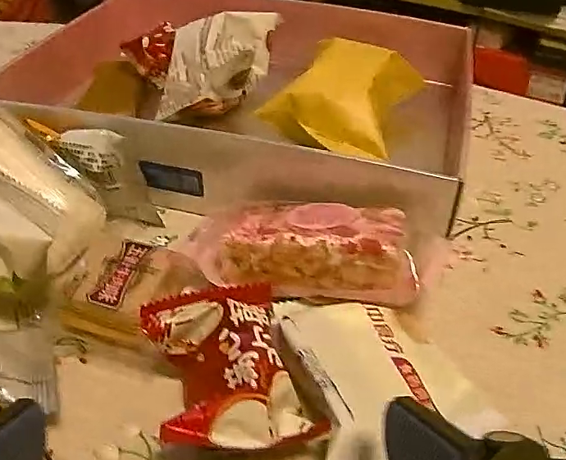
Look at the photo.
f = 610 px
[request] depth of the surface at <162, 454>
I need it in mm.
[reply] Approximately 187 mm.
[request] the depth at the surface at <288, 75>? I need it in mm.
[reply] Approximately 414 mm.
[request] What's the range from the camera to the surface at <321, 201>? I need it in mm.
[reply] Approximately 261 mm.
[request] Give me the range from the camera to the surface at <275, 429>. I need it in mm.
[reply] Approximately 178 mm.
[request] Depth to the surface at <360, 307>, please. I need it in mm.
[reply] Approximately 225 mm.
[request] Estimate how far from the lens the surface at <340, 338> is. I need it in mm.
[reply] Approximately 213 mm.
[request] What's the distance from my viewpoint to the surface at <311, 400>? I need it in mm.
[reply] Approximately 193 mm.
[request] Find the real distance, not the image one, between the surface at <321, 201> and the surface at <340, 338>. I need it in mm.
[reply] Approximately 69 mm.
